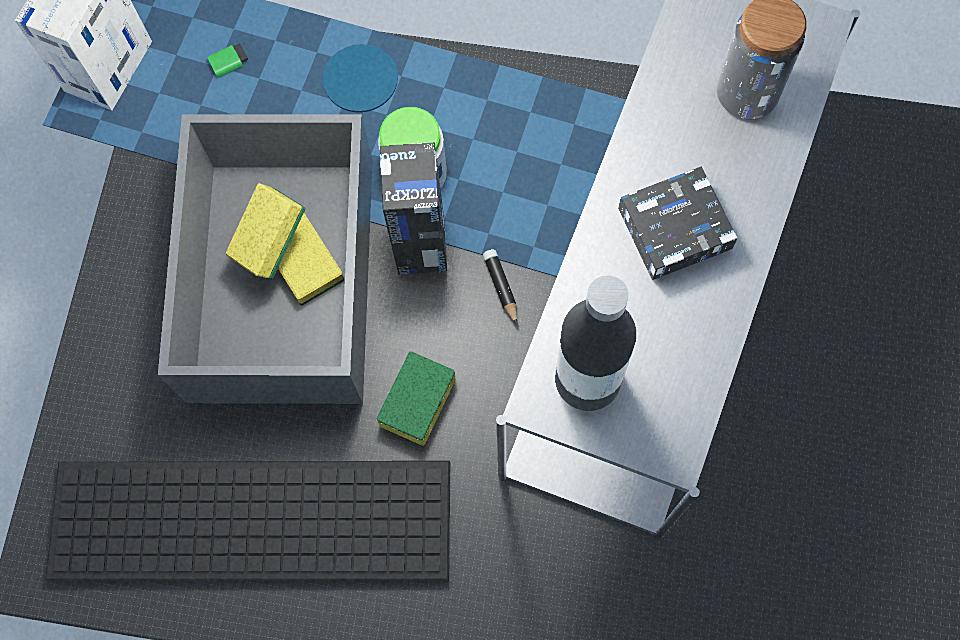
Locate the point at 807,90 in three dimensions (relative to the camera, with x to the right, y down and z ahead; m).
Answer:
(0.318, -0.223, 1.201)

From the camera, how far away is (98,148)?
216.3 cm

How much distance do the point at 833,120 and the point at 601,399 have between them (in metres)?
0.61

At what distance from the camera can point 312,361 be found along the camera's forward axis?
1405 mm

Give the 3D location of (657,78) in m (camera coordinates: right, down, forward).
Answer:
(0.174, -0.236, 1.208)

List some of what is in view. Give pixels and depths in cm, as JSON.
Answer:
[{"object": "keyboard", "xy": [250, 521], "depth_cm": 133.9}, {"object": "sponge", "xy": [416, 398], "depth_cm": 136.0}]

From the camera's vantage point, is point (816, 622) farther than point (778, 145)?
Yes

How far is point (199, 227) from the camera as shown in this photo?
1.41 meters

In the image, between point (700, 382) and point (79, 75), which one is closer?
point (700, 382)

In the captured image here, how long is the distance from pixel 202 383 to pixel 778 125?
647 mm

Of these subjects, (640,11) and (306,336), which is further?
(640,11)

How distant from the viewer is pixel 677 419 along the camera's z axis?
110.3cm

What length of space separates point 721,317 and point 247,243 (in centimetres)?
54.5

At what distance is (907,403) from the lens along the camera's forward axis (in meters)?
1.38

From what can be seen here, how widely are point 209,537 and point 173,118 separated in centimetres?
51.6

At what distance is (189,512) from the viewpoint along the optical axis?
1.34 m

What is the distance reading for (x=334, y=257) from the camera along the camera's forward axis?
1.44 metres

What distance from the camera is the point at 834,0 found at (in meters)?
2.22
